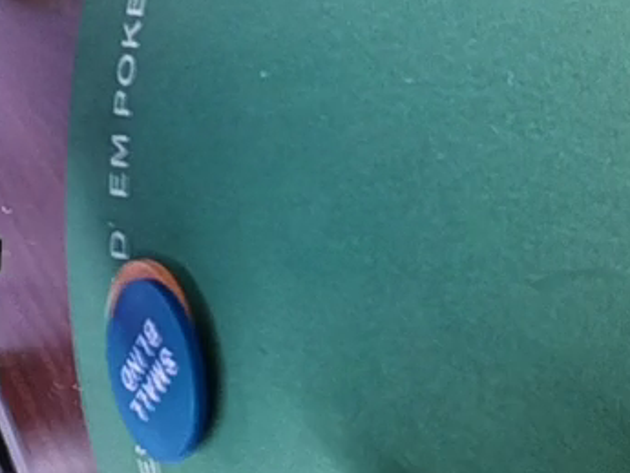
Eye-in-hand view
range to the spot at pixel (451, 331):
91 millimeters.
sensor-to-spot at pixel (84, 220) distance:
200 millimeters.
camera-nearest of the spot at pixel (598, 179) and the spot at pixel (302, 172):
The spot at pixel (598, 179).
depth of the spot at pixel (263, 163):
124 millimeters.
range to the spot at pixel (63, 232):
220 millimeters.
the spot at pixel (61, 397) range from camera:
233 millimeters.
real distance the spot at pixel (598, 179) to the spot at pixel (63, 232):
197 millimeters.
